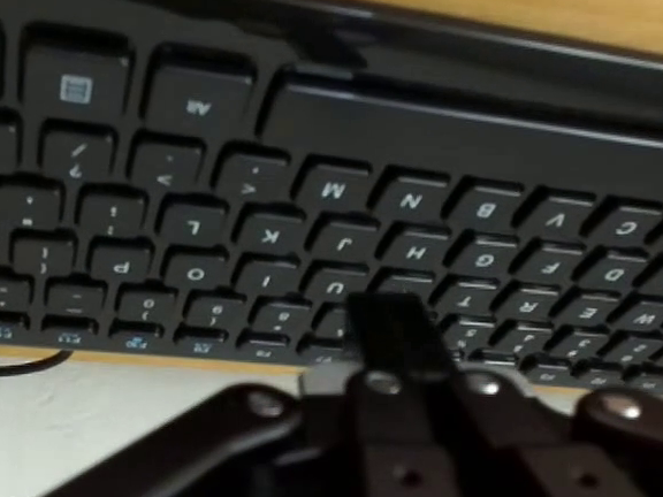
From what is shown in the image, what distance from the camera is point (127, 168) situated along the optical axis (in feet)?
0.59

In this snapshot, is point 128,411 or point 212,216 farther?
point 128,411

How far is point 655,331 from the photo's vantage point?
0.889 feet

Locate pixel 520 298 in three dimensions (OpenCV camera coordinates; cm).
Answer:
(5.1, 1.4, 24.1)

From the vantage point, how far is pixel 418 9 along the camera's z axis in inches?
6.43

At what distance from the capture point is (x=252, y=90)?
0.543 feet

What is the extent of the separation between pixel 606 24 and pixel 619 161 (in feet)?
0.10

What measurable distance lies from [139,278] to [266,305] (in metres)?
0.04

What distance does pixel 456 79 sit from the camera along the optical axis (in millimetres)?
171

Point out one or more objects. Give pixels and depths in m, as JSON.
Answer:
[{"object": "keys", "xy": [271, 230], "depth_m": 0.200}]

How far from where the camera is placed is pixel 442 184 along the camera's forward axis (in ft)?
0.64

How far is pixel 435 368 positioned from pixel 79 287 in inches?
4.32

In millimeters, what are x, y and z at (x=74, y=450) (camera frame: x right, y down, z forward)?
(-106, 83, 337)

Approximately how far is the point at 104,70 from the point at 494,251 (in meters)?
0.11

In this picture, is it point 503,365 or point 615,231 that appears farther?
point 503,365

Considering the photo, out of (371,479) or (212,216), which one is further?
(212,216)

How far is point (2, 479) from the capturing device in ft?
1.06

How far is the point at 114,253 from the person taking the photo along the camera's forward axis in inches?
7.90
